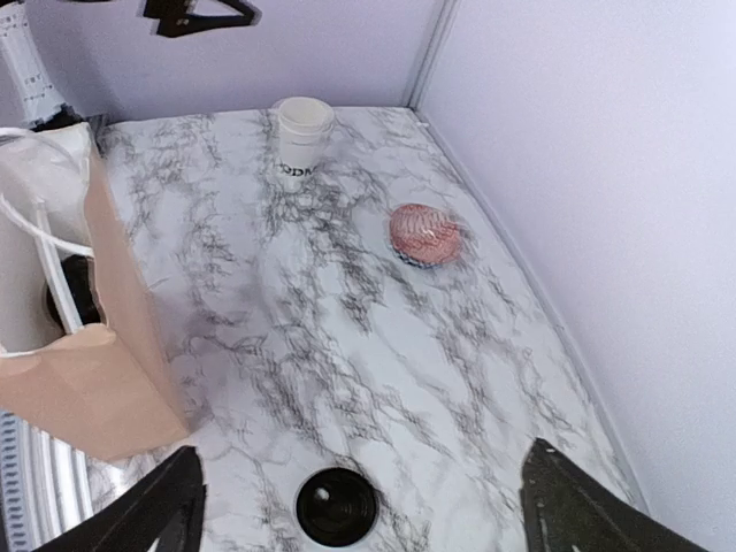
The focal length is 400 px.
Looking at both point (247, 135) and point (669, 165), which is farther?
point (247, 135)

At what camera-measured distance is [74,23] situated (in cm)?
50.4

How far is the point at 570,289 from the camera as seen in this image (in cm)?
60.2

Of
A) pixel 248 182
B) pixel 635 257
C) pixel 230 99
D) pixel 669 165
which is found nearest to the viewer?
pixel 669 165

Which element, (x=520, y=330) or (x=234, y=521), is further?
(x=520, y=330)

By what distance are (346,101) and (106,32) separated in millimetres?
570

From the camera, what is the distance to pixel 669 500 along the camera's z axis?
41.3 centimetres

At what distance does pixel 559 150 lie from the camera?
578 mm

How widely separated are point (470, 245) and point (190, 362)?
48.8 cm

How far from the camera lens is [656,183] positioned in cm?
42.8

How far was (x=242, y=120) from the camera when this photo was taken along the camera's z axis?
2.471 ft

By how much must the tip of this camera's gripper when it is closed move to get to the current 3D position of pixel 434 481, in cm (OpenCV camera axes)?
(9.0, 19.8, 33.4)

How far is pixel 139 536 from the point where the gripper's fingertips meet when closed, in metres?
0.057

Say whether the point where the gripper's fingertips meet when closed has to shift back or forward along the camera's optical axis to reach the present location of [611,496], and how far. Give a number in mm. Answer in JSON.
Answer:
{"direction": "back", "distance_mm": 31}

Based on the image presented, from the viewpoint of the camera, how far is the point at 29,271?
28.8 centimetres

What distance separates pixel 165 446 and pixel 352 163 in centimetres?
57.5

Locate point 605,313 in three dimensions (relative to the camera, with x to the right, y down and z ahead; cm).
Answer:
(38.8, 6.3, 53.9)

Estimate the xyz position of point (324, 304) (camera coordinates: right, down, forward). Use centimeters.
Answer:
(-4.6, 4.2, 54.2)

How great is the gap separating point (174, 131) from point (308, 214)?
0.342m

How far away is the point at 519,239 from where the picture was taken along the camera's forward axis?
0.704m

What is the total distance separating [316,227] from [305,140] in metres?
0.138

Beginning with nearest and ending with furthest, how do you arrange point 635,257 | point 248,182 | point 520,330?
1. point 635,257
2. point 520,330
3. point 248,182

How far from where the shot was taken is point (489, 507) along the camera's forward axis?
416 millimetres

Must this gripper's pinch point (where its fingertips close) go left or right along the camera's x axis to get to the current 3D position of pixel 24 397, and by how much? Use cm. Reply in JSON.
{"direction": "left", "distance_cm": 22.1}

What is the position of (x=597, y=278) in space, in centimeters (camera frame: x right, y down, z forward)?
(37.7, 0.9, 54.8)

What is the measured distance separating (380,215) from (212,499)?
1.637 ft
